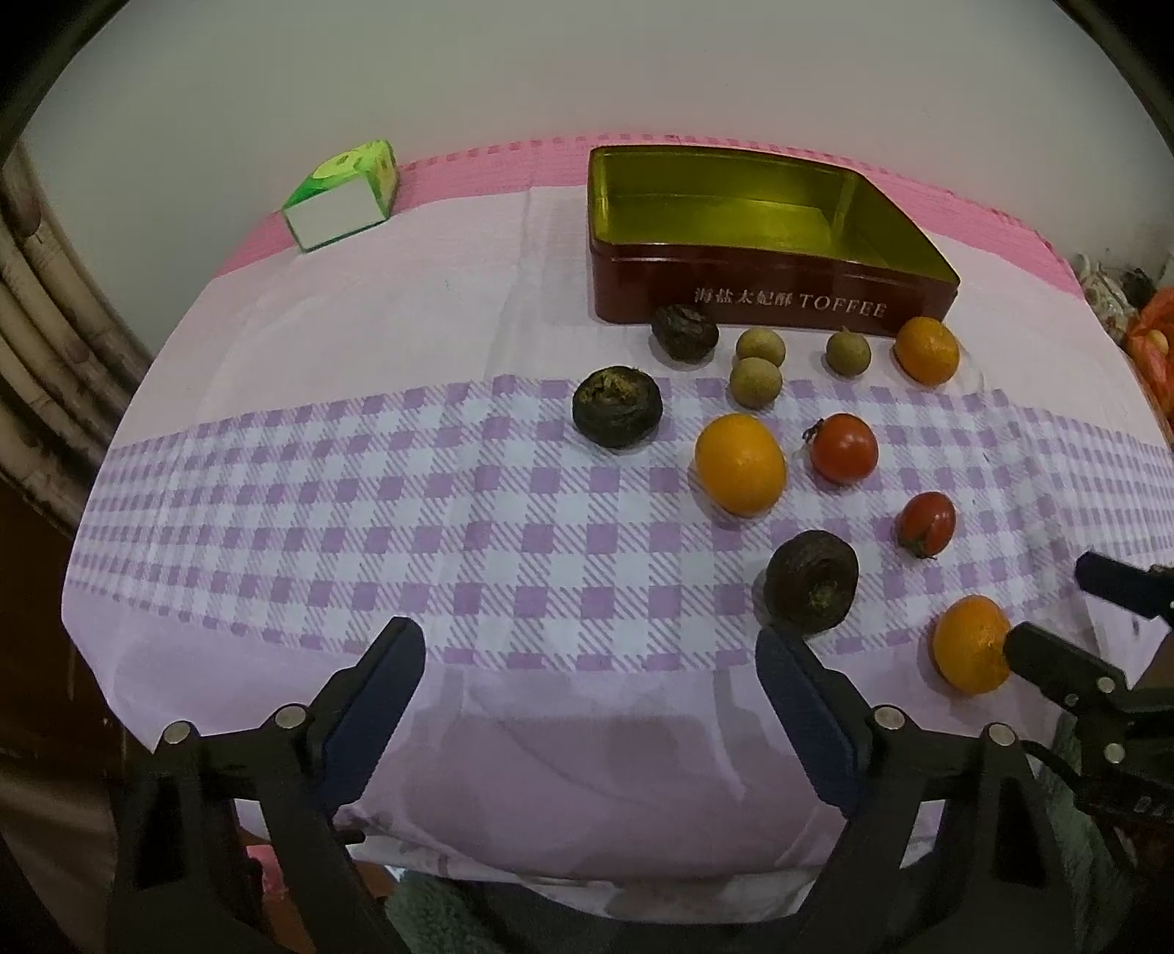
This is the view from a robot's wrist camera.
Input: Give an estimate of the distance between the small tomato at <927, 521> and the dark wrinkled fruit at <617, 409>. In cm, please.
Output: 14.1
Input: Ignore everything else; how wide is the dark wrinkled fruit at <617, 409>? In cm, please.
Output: 3.8
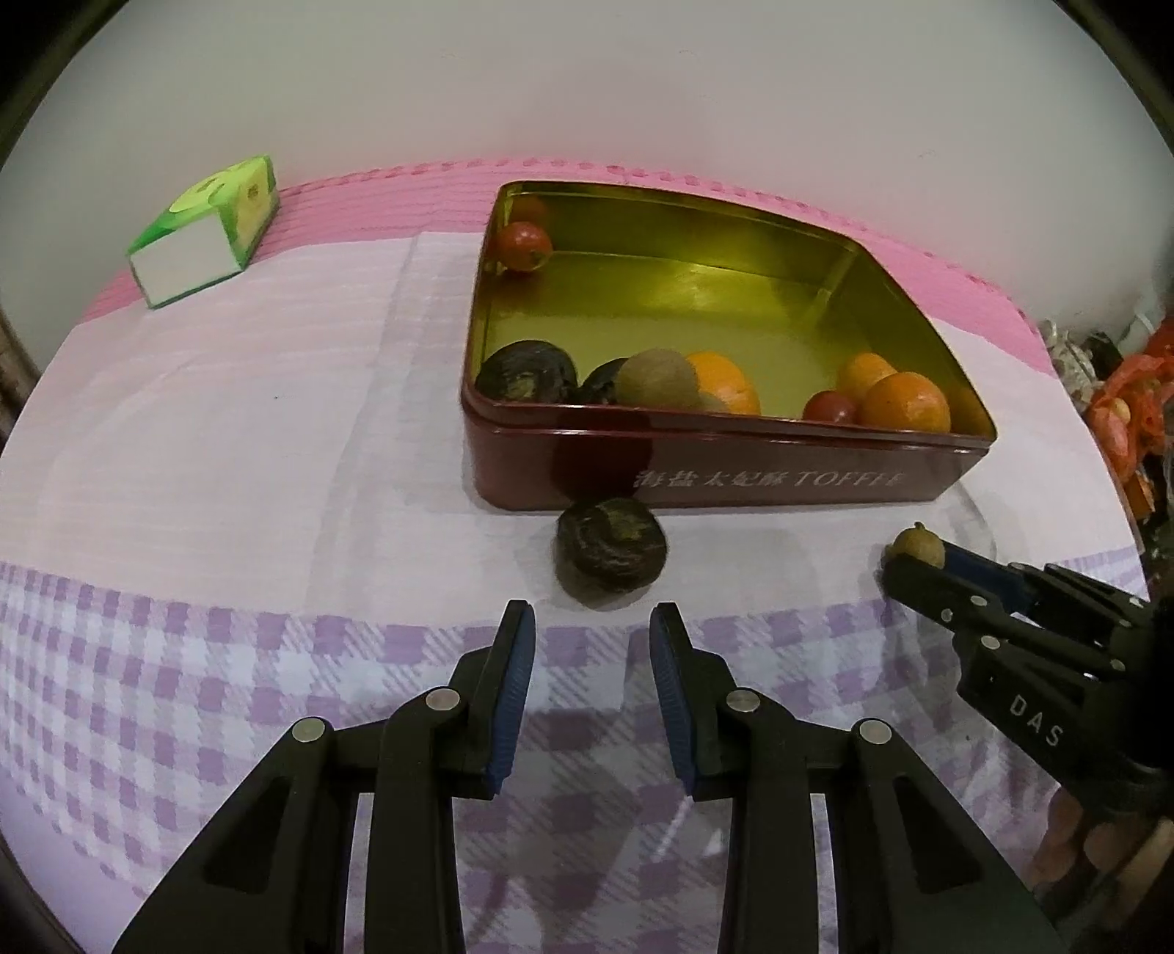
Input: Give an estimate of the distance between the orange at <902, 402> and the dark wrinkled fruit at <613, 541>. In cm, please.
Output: 12.5
